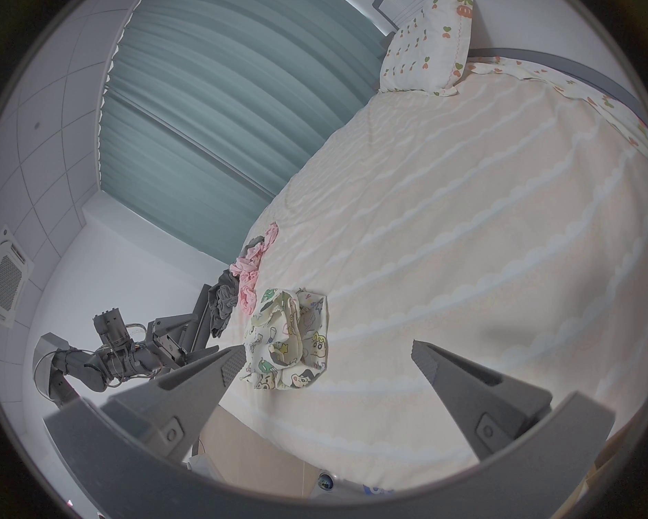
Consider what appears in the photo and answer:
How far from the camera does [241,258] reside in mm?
775

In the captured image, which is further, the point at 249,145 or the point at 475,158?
the point at 249,145

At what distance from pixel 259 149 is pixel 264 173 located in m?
0.232

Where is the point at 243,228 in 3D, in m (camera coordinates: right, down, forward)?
(-0.994, -0.383, 2.065)

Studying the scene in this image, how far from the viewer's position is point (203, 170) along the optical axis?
1477 mm

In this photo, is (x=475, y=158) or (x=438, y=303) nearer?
(x=438, y=303)

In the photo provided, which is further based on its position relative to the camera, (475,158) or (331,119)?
(331,119)

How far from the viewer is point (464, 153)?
0.219 metres

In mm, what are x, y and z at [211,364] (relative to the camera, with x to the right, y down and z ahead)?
(-48, 45, 61)

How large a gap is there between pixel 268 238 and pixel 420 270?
0.732 metres

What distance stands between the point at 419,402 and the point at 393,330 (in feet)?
0.289

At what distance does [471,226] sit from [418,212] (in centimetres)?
8.8

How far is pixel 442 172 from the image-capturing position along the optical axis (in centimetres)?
24.3

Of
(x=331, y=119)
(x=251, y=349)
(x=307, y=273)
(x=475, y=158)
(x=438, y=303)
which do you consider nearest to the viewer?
(x=438, y=303)

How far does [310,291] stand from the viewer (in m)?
0.375

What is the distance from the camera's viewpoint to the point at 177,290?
2.064 metres

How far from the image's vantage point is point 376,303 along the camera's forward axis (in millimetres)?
243

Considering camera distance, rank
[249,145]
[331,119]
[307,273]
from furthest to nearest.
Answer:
[249,145]
[331,119]
[307,273]

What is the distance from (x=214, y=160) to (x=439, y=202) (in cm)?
191.1

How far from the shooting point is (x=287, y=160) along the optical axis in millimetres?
1452

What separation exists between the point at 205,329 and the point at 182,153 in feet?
7.050

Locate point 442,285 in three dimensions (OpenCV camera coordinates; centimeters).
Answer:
(13.7, 3.0, 18.1)

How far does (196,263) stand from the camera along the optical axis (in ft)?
7.746
